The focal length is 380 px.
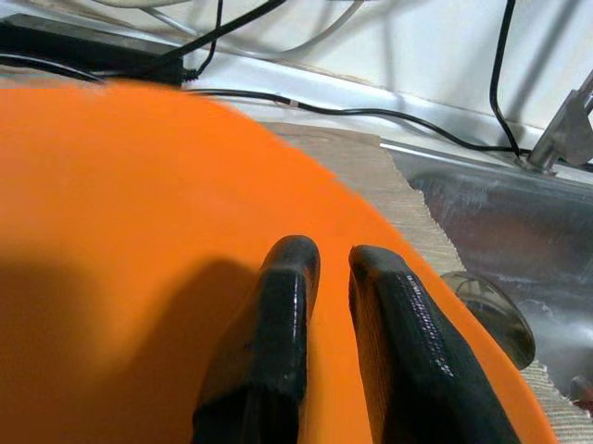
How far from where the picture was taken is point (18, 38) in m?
0.300

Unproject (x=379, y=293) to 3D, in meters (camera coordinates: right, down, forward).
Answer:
(0.016, 0.014, 0.073)

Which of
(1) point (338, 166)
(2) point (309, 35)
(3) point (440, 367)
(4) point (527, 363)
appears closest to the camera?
(3) point (440, 367)

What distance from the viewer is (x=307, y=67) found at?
415 mm

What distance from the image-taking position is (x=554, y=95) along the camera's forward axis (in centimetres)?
46.7

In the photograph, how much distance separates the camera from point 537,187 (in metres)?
0.410

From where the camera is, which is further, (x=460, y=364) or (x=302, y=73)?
(x=302, y=73)

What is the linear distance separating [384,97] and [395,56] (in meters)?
0.045

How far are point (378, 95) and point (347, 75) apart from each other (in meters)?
0.043

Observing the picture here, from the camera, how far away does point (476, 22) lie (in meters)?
0.410

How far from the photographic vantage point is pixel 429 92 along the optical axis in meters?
0.450

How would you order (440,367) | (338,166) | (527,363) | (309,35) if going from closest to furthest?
(440,367), (527,363), (338,166), (309,35)

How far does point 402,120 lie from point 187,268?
393 millimetres

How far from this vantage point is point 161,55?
330 mm

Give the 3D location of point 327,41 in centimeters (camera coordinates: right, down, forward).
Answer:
(3.2, -19.3, 40.3)

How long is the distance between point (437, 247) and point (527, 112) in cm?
36.6

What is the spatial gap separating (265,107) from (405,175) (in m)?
0.155

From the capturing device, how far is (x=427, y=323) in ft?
0.214

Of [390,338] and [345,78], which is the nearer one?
[390,338]

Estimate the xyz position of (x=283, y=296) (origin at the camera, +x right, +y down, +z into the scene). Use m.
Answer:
(-0.003, 0.014, 0.069)

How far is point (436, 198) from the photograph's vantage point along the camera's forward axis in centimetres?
37.8

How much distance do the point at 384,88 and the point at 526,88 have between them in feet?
0.600

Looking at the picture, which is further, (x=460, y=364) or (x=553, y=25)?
(x=553, y=25)
